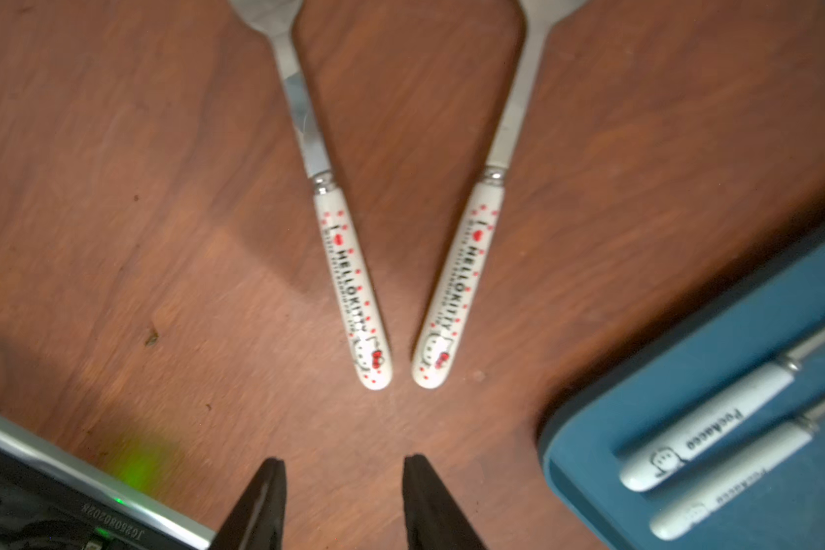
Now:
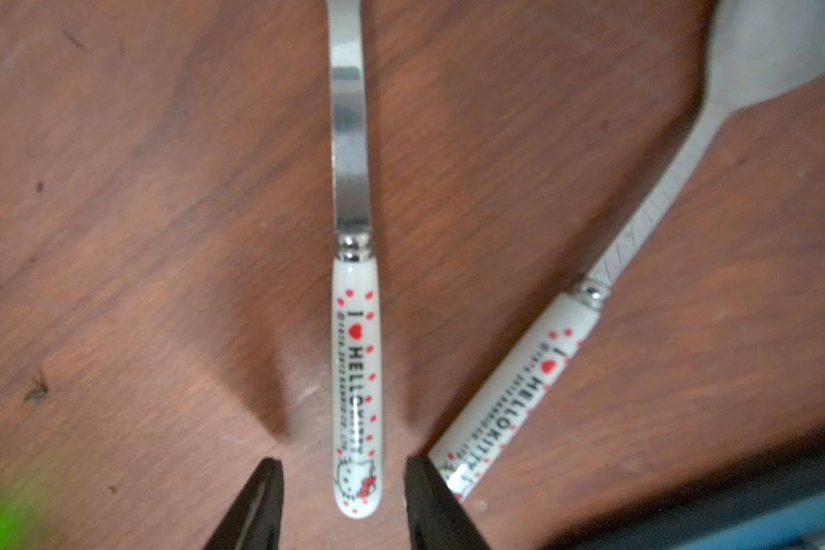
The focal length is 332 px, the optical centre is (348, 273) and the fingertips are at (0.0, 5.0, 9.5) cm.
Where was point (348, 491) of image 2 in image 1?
[364, 364]
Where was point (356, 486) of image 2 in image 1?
[369, 359]
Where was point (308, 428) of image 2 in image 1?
[330, 330]
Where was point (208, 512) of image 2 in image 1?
[276, 414]
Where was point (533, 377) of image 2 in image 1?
[470, 246]
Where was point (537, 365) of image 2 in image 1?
[470, 236]
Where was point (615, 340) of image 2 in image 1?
[537, 211]
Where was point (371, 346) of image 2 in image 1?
[351, 248]
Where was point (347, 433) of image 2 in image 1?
[351, 317]
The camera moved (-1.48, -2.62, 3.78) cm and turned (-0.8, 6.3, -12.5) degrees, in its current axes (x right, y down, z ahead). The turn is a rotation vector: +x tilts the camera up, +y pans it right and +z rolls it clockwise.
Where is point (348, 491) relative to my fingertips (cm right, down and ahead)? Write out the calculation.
Match in image 1: (364, 364)
Lens distortion: small
With the camera's turn undone = (364, 364) rotated by (0.8, -6.3, 12.5) degrees = (308, 357)
Disparity in y = 357 - 491 = -134 px
Pixels from centre = 357 - 273 = 84 px
Depth = (focal length · move down - pixels from centre · move ahead) / disparity = (332 · (-2.62) - 84 · 3.78) / (-134) = (-869.84 - 317.52) / (-134) = -1187.36 / (-134) = 8.9 cm
Right of the camera ≈ 0.0 cm
Down from the camera ≈ 5.4 cm
From the fingertips = (right, down, depth) - fingertips = (0.0, 5.4, 8.9) - (0.0, 5.0, 9.5) = (0.0, 0.4, -0.6) cm
Is that point where the fingertips would close? yes
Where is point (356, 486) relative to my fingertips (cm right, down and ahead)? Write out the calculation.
Match in image 1: (369, 359)
Lens distortion: small
With the camera's turn undone = (369, 359) rotated by (0.8, -6.3, 12.5) degrees = (314, 353)
Disparity in y = 353 - 486 = -133 px
Pixels from centre = 353 - 273 = 80 px
Depth = (focal length · move down - pixels from centre · move ahead) / disparity = (332 · (-2.62) - 80 · 3.78) / (-133) = (-869.84 - 302.4) / (-133) = -1172.24 / (-133) = 8.8 cm
Right of the camera ≈ 0.2 cm
Down from the camera ≈ 5.3 cm
From the fingertips = (right, down, depth) - fingertips = (0.2, 5.3, 8.8) - (0.0, 5.0, 9.5) = (0.2, 0.3, -0.7) cm
Is that point where the fingertips would close? yes
